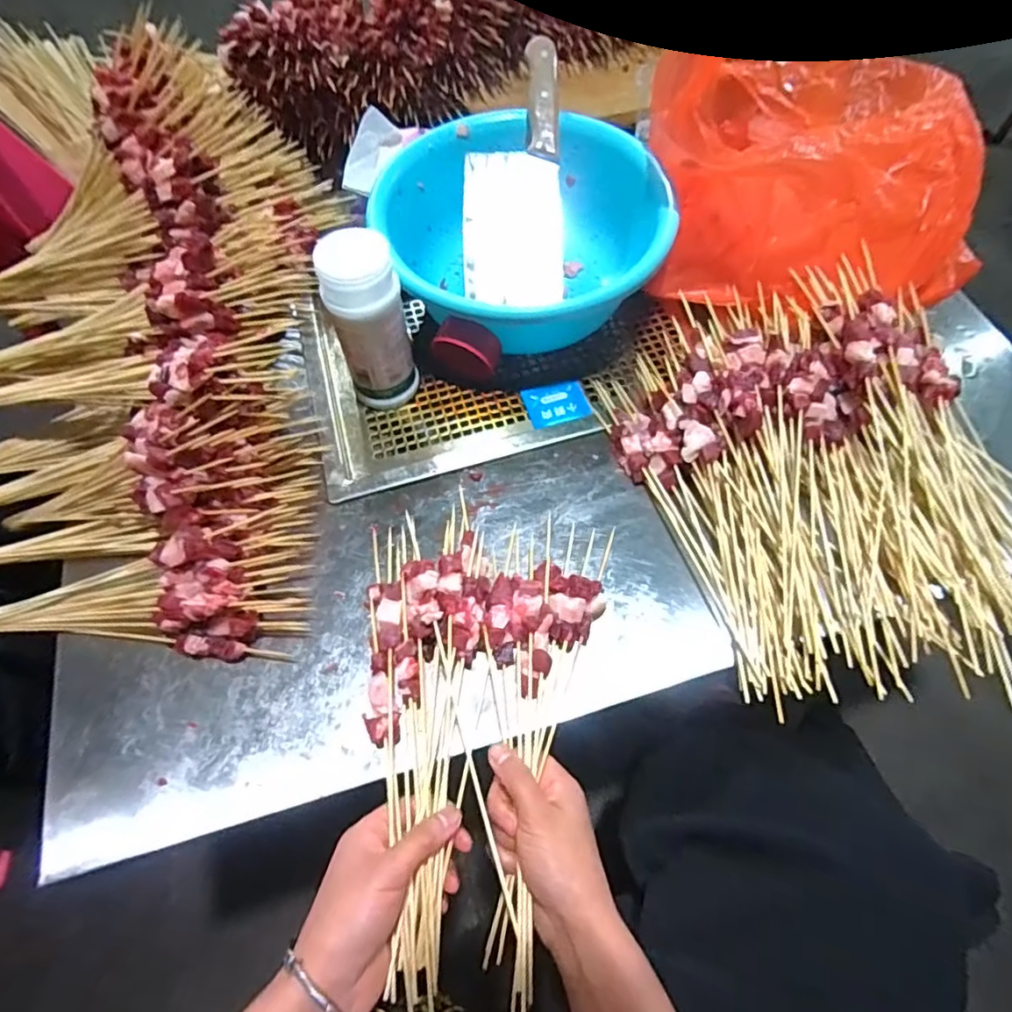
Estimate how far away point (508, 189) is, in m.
0.59
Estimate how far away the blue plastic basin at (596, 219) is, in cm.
61.0
